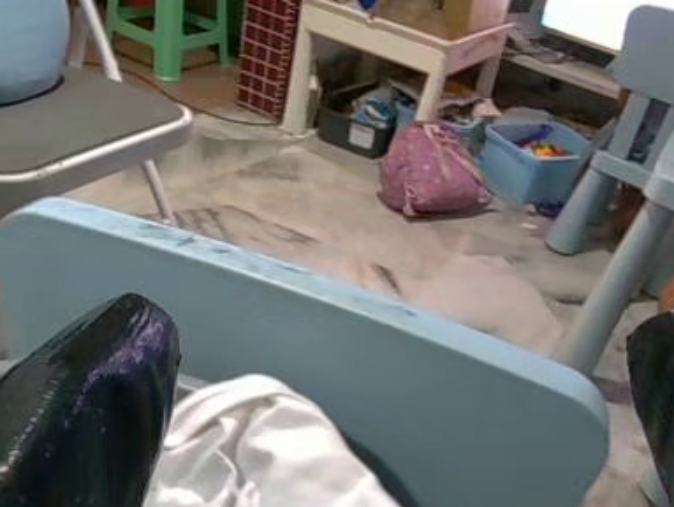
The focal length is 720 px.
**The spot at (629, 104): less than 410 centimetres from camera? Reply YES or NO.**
YES

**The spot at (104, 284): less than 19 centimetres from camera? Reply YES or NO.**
NO

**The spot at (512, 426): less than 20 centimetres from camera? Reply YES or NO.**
NO

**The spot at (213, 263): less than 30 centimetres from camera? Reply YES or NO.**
NO

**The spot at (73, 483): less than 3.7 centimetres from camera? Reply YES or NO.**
NO

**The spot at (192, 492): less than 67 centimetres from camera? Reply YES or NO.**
YES

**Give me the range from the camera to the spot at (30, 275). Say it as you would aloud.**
forty-six centimetres

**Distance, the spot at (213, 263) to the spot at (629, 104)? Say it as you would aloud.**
one hundred fifty-four centimetres

